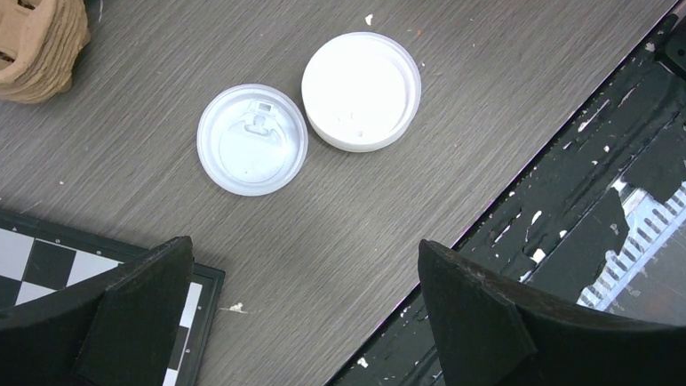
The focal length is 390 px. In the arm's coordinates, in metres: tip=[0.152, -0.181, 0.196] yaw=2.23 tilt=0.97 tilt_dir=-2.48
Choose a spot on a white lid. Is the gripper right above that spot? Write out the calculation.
White lid: at (251, 139)
Going straight down, the gripper lands at: (305, 239)
Gap right in the picture: about -0.046 m
Gap up in the picture: about 0.085 m
Picture right, in the arm's axes = (cos(yaw), sin(yaw)) = (cos(2.23), sin(2.23)) = (-0.612, 0.790)
Picture up, in the arm's axes = (-sin(yaw), cos(yaw)) = (-0.790, -0.612)
Move = gap right * picture right + gap up * picture up = -0.046 * (-0.612, 0.790) + 0.085 * (-0.790, -0.612) = (-0.039, -0.088) m
New position = tip + move = (0.152, -0.181) + (-0.039, -0.088) = (0.113, -0.269) m
Length of the move = sqrt((-0.039)^2 + (-0.088)^2) = 0.096 m
Lined up (within 0.02 m)? 0.096 >= 0.02, so no
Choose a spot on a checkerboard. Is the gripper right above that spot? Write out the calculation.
Checkerboard: at (1, 268)
Going straight down, the gripper lands at: (305, 239)
Gap right in the picture: about -0.246 m
Gap up in the picture: about -0.024 m
Picture right, in the arm's axes = (cos(yaw), sin(yaw)) = (cos(2.23), sin(2.23)) = (-0.612, 0.790)
Picture up, in the arm's axes = (-sin(yaw), cos(yaw)) = (-0.790, -0.612)
Move = gap right * picture right + gap up * picture up = -0.246 * (-0.612, 0.790) + (-0.024) * (-0.790, -0.612) = (0.170, -0.180) m
New position = tip + move = (0.152, -0.181) + (0.170, -0.180) = (0.322, -0.361) m
Length of the move = sqrt(0.170^2 + (-0.180)^2) = 0.248 m
Lined up (within 0.02 m)? 0.248 >= 0.02, so no
